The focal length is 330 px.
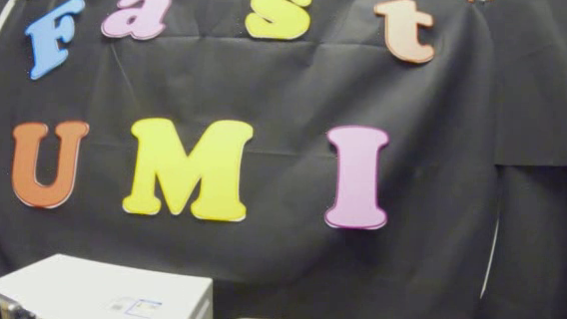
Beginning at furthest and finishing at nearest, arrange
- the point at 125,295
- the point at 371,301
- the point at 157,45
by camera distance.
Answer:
the point at 157,45 > the point at 371,301 > the point at 125,295

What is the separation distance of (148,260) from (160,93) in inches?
22.23

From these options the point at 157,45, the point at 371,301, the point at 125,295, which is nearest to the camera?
the point at 125,295

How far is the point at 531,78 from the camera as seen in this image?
2.294 ft

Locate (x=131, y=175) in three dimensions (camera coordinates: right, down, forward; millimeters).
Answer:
(-443, 39, 855)

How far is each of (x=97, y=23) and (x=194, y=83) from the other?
500 millimetres

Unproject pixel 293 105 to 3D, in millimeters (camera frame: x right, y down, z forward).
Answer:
(29, -177, 898)

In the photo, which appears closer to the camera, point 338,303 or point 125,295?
point 125,295

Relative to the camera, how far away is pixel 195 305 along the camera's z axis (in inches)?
19.08

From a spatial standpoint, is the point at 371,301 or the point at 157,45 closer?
the point at 371,301

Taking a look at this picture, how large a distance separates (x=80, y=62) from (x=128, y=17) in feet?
0.768

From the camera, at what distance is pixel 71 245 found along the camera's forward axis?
805mm

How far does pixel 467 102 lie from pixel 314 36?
0.519 m

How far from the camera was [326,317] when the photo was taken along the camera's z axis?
79.3 cm

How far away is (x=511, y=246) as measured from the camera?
703 mm

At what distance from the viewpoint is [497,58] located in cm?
85.3

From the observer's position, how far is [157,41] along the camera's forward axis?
91.6 cm

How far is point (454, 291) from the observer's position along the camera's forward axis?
78.0cm

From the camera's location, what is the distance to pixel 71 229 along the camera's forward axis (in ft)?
2.666

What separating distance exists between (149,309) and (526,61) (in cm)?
118.4

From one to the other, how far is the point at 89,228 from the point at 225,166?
47.5 cm

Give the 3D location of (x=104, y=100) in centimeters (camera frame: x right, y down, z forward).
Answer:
(-55.0, -23.4, 87.0)

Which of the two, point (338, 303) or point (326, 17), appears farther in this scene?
point (326, 17)
